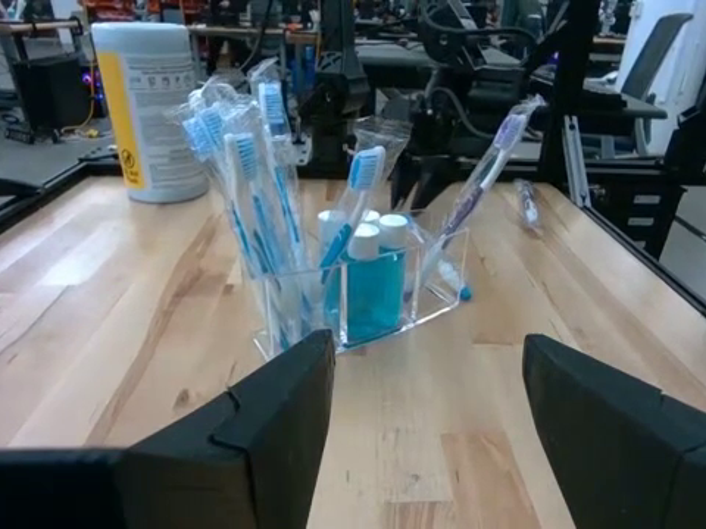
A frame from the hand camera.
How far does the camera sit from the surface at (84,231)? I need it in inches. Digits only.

22.9

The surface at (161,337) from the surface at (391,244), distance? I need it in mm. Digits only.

206

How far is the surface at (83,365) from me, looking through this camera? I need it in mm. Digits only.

377

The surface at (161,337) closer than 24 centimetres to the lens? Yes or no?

no

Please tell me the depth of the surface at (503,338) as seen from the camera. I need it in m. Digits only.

0.403

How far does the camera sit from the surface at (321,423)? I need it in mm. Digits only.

94

